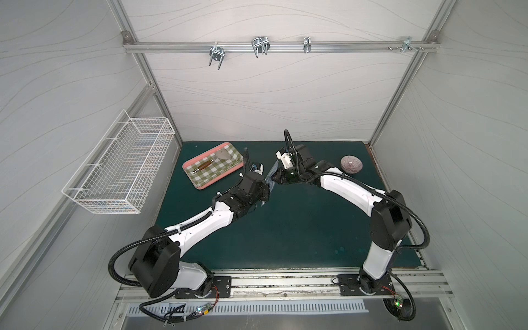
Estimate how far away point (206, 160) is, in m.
1.130
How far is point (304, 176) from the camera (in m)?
0.655
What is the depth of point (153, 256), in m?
0.455
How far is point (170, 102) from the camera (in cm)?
104.3
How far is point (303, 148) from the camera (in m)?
0.686
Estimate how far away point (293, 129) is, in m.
1.215
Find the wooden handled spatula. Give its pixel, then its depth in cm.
(222, 153), 115.7 cm
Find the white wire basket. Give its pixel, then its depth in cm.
(135, 149), 77.0 cm
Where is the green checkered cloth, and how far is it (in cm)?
(218, 162), 113.2 cm
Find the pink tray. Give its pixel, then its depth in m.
(203, 170), 1.092 m
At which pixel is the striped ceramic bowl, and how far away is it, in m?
(351, 164), 1.116 m
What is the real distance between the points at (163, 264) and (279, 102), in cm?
90.2
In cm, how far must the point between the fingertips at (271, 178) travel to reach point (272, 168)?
4.9
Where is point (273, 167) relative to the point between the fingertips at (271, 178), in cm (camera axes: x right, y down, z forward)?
0.9, -4.9, 1.4
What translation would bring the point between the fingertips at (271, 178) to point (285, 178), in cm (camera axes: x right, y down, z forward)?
5.5, -0.8, -9.4
